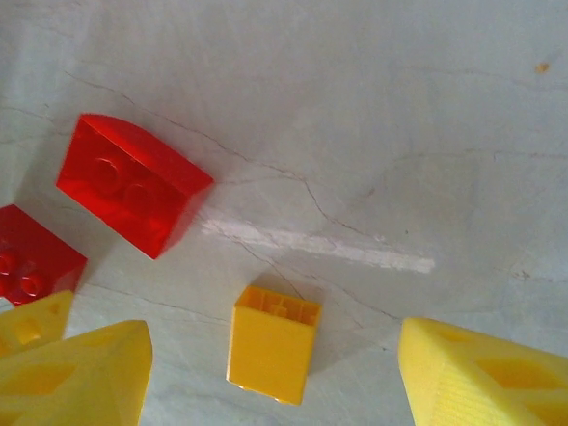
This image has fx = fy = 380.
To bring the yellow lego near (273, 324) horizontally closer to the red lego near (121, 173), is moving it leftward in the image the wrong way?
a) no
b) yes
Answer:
a)
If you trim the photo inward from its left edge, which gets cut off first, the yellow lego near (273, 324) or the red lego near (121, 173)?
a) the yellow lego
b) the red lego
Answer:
b)
